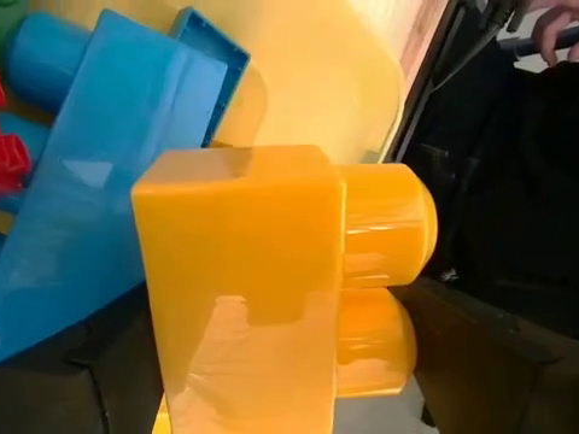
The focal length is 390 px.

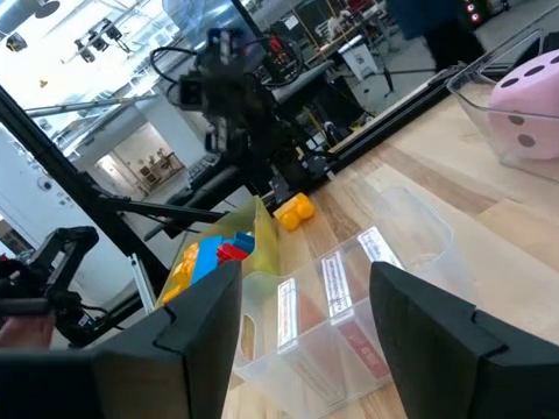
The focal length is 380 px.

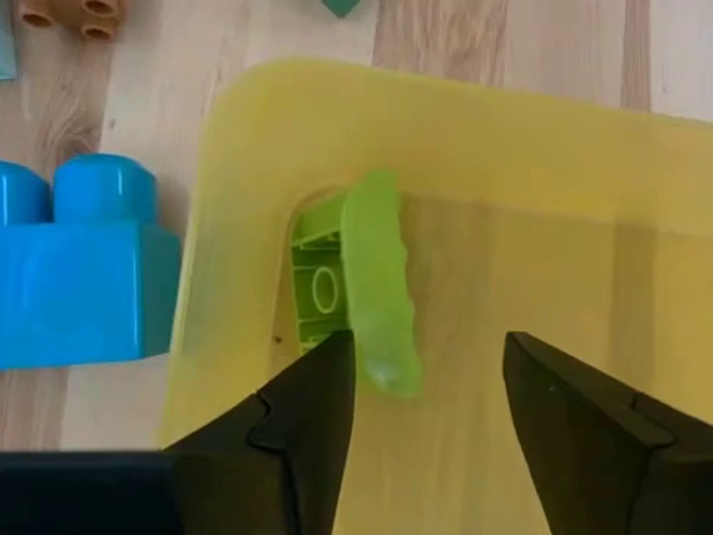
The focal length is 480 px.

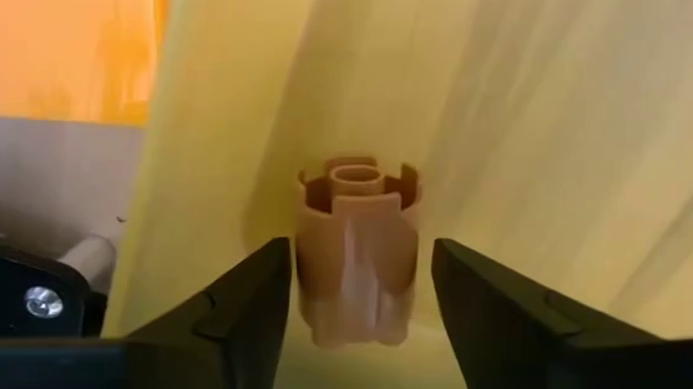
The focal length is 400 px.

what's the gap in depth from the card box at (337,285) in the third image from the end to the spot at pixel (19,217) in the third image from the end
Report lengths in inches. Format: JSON {"value_in": 145.7}
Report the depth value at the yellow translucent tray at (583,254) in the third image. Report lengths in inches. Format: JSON {"value_in": 6.8}
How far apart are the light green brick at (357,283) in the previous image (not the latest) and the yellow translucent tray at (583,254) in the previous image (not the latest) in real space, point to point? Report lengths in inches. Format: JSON {"value_in": 4.1}
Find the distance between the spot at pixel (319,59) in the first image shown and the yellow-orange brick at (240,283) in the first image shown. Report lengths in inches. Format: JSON {"value_in": 6.9}
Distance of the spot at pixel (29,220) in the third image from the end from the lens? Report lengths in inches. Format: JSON {"value_in": 160.0}
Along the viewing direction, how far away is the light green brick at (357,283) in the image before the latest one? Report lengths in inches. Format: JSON {"value_in": 4.4}
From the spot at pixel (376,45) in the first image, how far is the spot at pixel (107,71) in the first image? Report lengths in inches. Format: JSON {"value_in": 7.3}
